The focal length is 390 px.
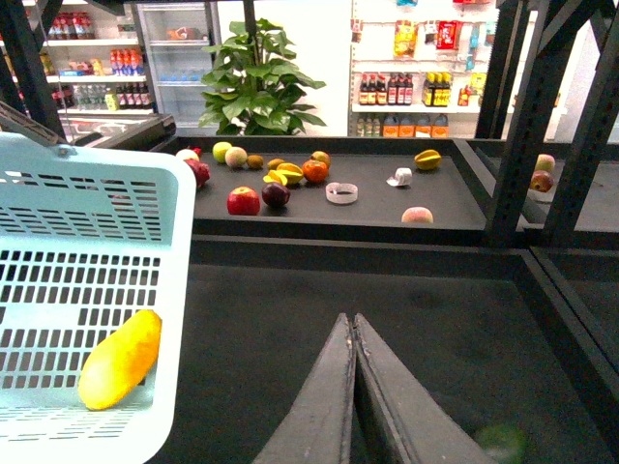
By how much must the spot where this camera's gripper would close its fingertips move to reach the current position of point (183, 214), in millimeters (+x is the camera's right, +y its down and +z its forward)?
(-130, -44, 270)

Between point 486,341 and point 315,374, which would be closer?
point 315,374

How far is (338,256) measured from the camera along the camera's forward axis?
851mm

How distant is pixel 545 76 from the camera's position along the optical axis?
2.151 ft

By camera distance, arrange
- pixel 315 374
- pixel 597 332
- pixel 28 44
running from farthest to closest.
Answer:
pixel 28 44 > pixel 597 332 > pixel 315 374

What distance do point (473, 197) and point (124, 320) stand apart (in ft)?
3.366

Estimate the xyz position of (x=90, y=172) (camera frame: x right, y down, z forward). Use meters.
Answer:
(-0.223, -0.065, 0.388)

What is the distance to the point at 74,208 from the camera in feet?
1.458

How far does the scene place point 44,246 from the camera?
0.506 m

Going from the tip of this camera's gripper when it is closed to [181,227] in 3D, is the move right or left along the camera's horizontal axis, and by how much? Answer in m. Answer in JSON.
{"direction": "left", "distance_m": 0.130}

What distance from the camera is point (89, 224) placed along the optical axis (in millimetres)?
479

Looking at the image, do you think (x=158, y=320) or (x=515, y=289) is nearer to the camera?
(x=158, y=320)

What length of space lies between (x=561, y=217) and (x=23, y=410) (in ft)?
3.165

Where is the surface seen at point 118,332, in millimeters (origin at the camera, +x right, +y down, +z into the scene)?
(-226, 113, 451)

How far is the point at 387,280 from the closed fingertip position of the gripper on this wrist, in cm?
74.9

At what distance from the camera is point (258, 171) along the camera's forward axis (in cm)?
140.1

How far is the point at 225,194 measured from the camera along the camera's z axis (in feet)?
4.048

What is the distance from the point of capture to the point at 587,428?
534 mm

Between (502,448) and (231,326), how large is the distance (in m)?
0.471

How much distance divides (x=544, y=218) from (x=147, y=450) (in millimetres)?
1020

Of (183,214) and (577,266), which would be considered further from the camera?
(577,266)

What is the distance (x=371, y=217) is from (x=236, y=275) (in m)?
0.423

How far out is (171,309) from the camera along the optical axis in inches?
13.75

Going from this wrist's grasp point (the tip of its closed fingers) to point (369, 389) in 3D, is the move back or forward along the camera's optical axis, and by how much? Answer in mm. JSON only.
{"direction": "back", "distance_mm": 25}

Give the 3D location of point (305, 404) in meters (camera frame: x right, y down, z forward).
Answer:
(-0.001, 0.029, 0.067)

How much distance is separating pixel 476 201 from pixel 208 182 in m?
0.868

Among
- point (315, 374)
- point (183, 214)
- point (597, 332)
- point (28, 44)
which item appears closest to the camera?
point (315, 374)
